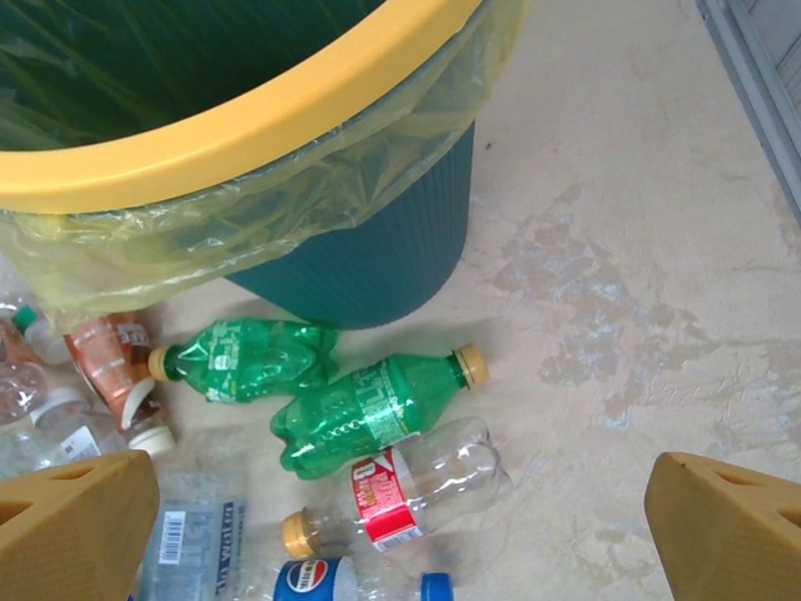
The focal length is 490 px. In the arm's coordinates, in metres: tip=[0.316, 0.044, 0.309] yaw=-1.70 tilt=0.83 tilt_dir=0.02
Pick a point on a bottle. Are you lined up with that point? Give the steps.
Bottle: at (393, 400)
Where the gripper would land if lowered vertically: (465, 478)
Offset right in the picture ~ -0.045 m
Offset up in the picture ~ 0.051 m
Picture right, in the arm's axes = (cos(yaw), sin(yaw)) = (cos(-1.70), sin(-1.70)) = (-0.129, -0.992)
Picture up, in the arm's axes = (-sin(yaw), cos(yaw)) = (0.992, -0.129)
Move = offset right * picture right + offset up * picture up = -0.045 * (-0.129, -0.992) + 0.051 * (0.992, -0.129) = (0.056, 0.038) m
Goal = tip + move = (0.316, 0.044) + (0.056, 0.038) = (0.372, 0.082) m
Distance to move = sqrt(0.056**2 + 0.038**2) = 0.068 m
Lined up (within 0.02 m)? 0.068 >= 0.02, so no
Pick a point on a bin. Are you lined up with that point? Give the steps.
Bin: at (313, 187)
Where the gripper would land if lowered vertically: (465, 478)
Offset right in the picture ~ -0.037 m
Offset up in the picture ~ 0.093 m
Picture right, in the arm's axes = (cos(yaw), sin(yaw)) = (cos(-1.70), sin(-1.70)) = (-0.129, -0.992)
Picture up, in the arm's axes = (-sin(yaw), cos(yaw)) = (0.992, -0.129)
Move = offset right * picture right + offset up * picture up = -0.037 * (-0.129, -0.992) + 0.093 * (0.992, -0.129) = (0.097, 0.025) m
Goal = tip + move = (0.316, 0.044) + (0.097, 0.025) = (0.413, 0.069) m
Distance to move = sqrt(0.097**2 + 0.025**2) = 0.100 m
Lined up (within 0.02 m)? 0.100 >= 0.02, so no
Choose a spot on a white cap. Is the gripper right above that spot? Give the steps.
White cap: at (56, 397)
Where the gripper would land if lowered vertically: (465, 478)
Offset right in the picture ~ -0.335 m
Offset up in the picture ~ 0.060 m
Picture right, in the arm's axes = (cos(yaw), sin(yaw)) = (cos(-1.70), sin(-1.70)) = (-0.129, -0.992)
Picture up, in the arm's axes = (-sin(yaw), cos(yaw)) = (0.992, -0.129)
Move = offset right * picture right + offset up * picture up = -0.335 * (-0.129, -0.992) + 0.060 * (0.992, -0.129) = (0.103, 0.325) m
Goal = tip + move = (0.316, 0.044) + (0.103, 0.325) = (0.419, 0.369) m
Distance to move = sqrt(0.103**2 + 0.325**2) = 0.341 m
Lined up (within 0.02 m)? 0.341 >= 0.02, so no
